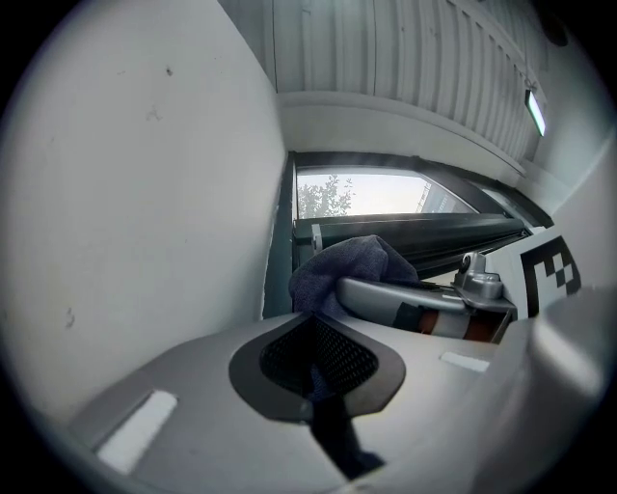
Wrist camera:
Q1. I need to know: is the spot at column 395, row 237 over 40cm from the camera?
a: Yes
b: No
A1. b

Q2. Is the spot at column 261, row 171 nearer than 10cm to the camera or not?
a: No
b: Yes
A2. a

Q3. Need the farther of the spot at column 413, row 262 and the spot at column 358, row 165 from the camera.
a: the spot at column 358, row 165
b: the spot at column 413, row 262
A3. a

Q4. i need the depth for the spot at column 266, row 130
a: 17.1cm
b: 25.3cm
c: 11.6cm
A4. b

Q5. Give me the range from the camera to the spot at column 392, row 296.
a: 8.6cm
b: 31.3cm
c: 16.4cm
A5. a

Q6. Along the viewing direction, how far away is the spot at column 234, row 323?
a: 4.4cm
b: 9.3cm
A6. b

